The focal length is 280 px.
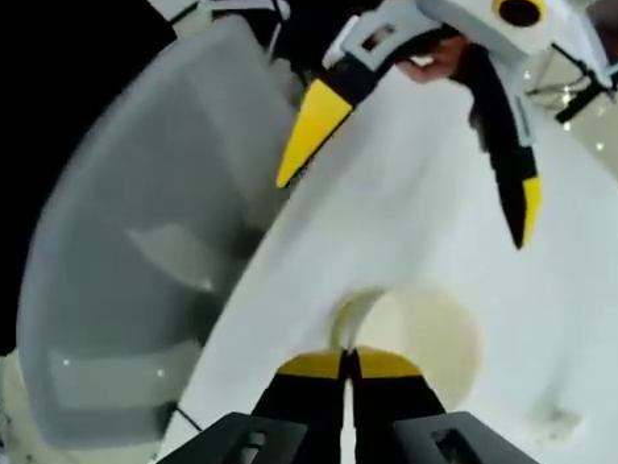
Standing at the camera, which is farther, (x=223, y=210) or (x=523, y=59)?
(x=223, y=210)

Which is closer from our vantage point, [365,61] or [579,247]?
[365,61]

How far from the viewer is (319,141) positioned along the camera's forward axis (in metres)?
0.122

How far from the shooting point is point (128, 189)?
0.643 ft

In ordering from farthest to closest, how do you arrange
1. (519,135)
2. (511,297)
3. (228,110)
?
(511,297), (228,110), (519,135)

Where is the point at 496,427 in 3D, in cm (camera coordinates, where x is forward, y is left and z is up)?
(22.2, -21.8, -24.8)

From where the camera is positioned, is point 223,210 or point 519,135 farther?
point 223,210

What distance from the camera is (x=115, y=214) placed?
0.637 ft

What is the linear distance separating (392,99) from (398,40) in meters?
0.242

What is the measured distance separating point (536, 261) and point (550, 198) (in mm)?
109

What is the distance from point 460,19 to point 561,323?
392mm

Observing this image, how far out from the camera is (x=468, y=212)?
0.292m

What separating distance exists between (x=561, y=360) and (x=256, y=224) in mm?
459

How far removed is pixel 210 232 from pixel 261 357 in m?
0.138

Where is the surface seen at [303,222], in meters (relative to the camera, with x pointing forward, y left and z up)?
(0.291, 0.005, 0.010)

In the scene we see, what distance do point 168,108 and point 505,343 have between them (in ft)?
1.376

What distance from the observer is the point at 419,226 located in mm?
289

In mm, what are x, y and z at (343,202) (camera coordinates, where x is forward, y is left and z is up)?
(297, -36, 32)

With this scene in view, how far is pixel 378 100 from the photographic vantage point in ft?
1.094

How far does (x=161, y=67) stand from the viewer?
0.171 metres

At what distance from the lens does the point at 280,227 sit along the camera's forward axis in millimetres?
290

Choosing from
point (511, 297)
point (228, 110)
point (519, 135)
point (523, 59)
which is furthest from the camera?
point (511, 297)

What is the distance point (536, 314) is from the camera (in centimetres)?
25.7
